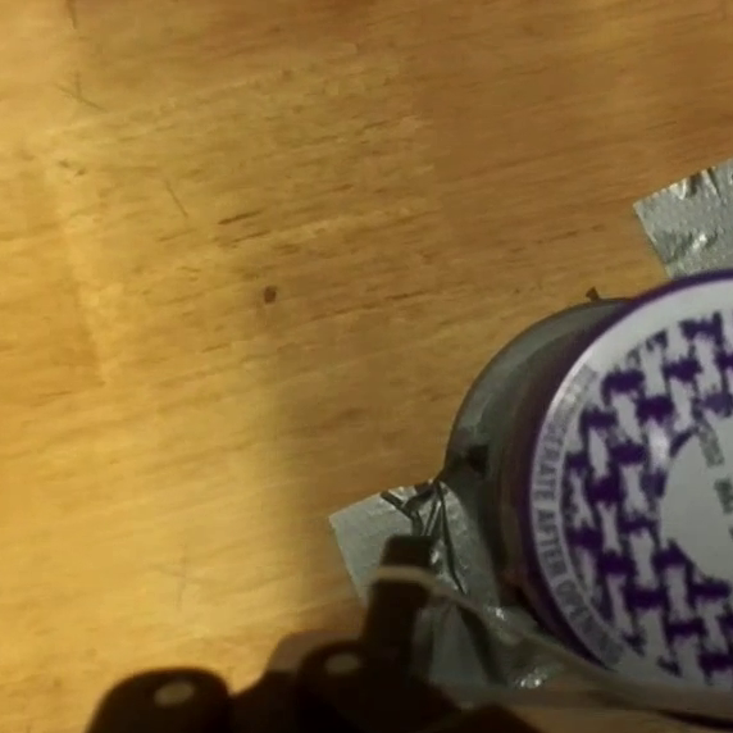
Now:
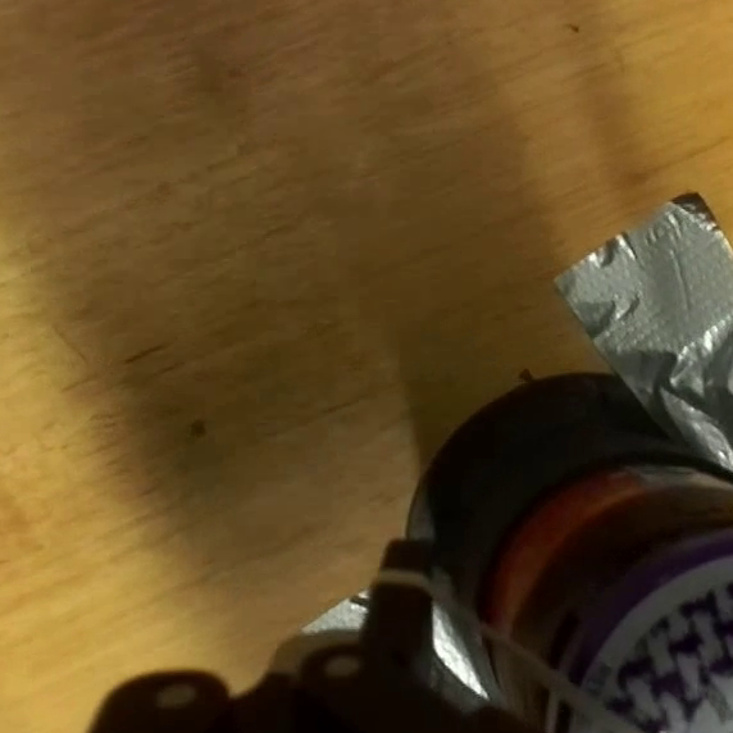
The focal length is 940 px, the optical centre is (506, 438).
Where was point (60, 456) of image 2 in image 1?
[141, 301]
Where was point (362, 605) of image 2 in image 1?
[391, 502]
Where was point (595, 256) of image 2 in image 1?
[677, 187]
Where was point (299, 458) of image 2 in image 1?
[358, 340]
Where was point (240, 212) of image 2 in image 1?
[348, 102]
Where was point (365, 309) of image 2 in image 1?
[446, 207]
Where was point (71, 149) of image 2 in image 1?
[215, 31]
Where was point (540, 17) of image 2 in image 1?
out of view
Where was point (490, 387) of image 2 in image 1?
[555, 301]
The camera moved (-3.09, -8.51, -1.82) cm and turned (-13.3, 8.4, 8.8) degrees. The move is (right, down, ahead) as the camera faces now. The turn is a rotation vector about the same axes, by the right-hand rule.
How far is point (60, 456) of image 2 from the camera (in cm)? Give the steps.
Match in image 1: (141, 301)
Lens distortion: small
Without the rotation = (141, 301) rotated by (13.3, -8.4, -8.8) degrees = (-94, 125)
Shift in y = 125 - 456 = -331 px
Pixels from centre = 125 - 438 = -313 px
Depth = (focal length * move down - pixels from centre * move ahead) / shift = (940 * (-8.51) - (-313) * (-1.82)) / (-331) = (-7999.4 - 569.66) / (-331) = -8569.06 / (-331) = 25.9 cm
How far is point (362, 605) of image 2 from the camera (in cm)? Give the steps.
Match in image 1: (391, 502)
Lens distortion: small
Without the rotation = (391, 502) rotated by (13.3, -8.4, -8.8) degrees = (240, 310)
Shift in y = 310 - 605 = -295 px
Pixels from centre = 310 - 438 = -128 px
Depth = (focal length * move down - pixels from centre * move ahead) / shift = (940 * (-8.51) - (-128) * (-1.82)) / (-295) = (-7999.4 - 232.96) / (-295) = -8232.36 / (-295) = 27.9 cm
